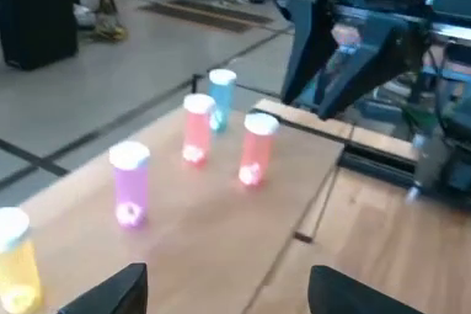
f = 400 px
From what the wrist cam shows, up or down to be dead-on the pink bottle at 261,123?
up
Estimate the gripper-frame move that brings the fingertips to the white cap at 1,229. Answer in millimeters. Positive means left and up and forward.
113, -22, 95
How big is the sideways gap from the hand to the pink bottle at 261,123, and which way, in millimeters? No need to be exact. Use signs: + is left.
-42
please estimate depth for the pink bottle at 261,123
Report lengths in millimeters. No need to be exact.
340
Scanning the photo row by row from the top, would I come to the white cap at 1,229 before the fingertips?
yes
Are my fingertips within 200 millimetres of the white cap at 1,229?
yes
